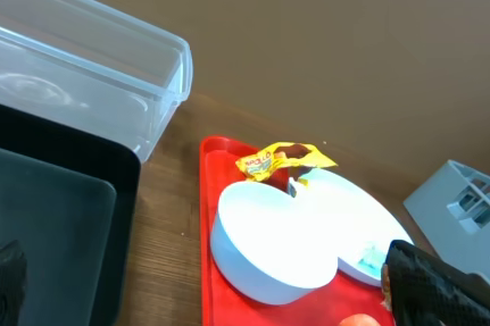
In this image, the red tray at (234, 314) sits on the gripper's right.
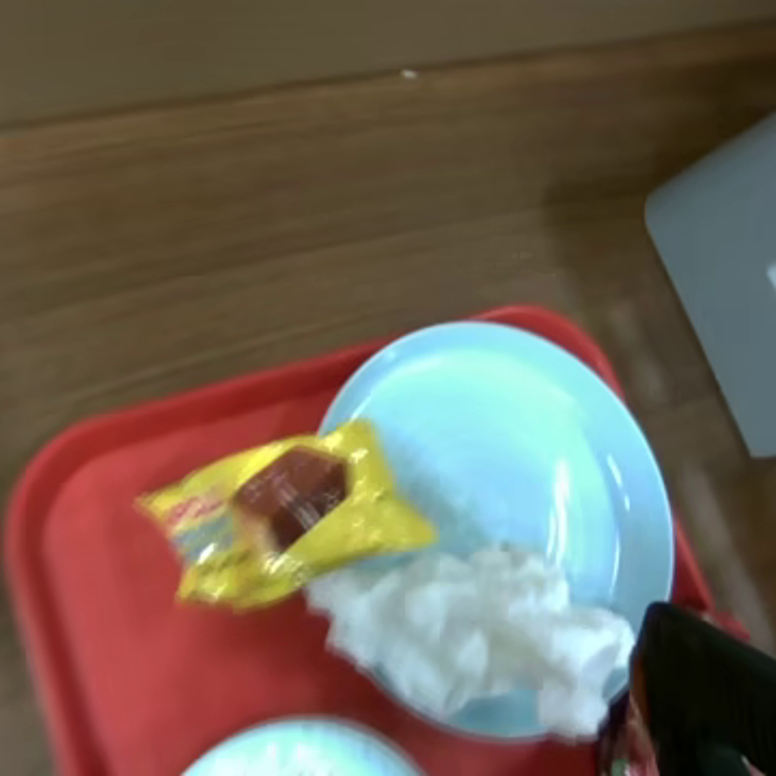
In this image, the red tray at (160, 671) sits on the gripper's left.
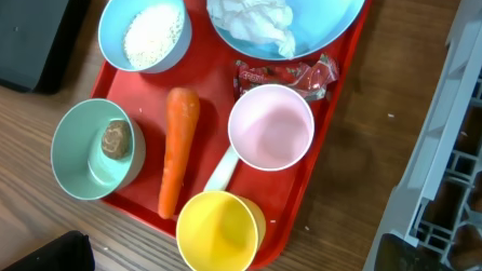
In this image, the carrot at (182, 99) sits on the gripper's left.
